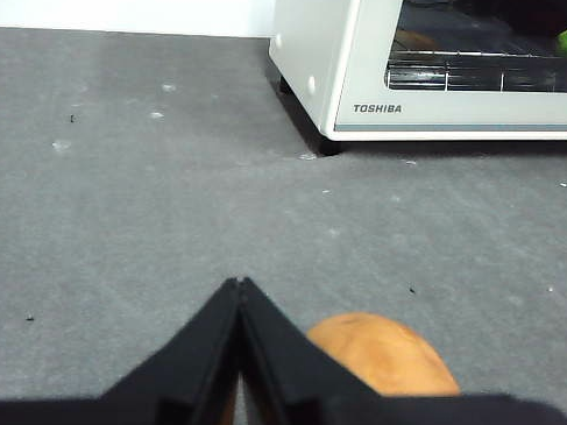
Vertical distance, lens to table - 8 inches
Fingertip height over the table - 5 inches
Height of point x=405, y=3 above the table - 5 inches
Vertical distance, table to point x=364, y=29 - 5 inches
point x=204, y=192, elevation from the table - 0 inches
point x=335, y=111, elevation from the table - 2 inches
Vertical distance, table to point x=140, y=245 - 0 inches
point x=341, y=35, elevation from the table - 4 inches
